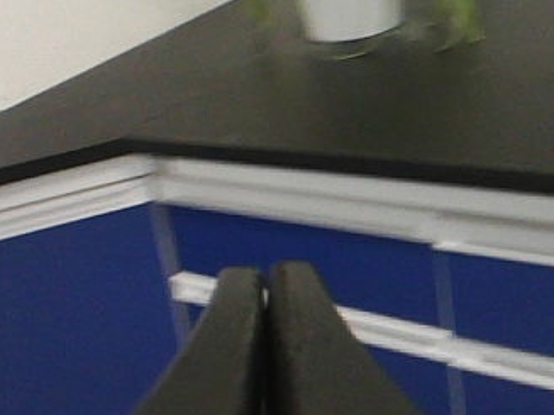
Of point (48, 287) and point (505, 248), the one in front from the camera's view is point (505, 248).
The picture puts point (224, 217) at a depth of 975 mm.
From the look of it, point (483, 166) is 735 mm from the camera.
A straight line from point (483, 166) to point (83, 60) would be 729 mm long.
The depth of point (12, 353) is 1082 mm.
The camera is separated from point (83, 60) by 1255 mm.
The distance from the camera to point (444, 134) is 792 mm.
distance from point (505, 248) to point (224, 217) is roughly 333 mm
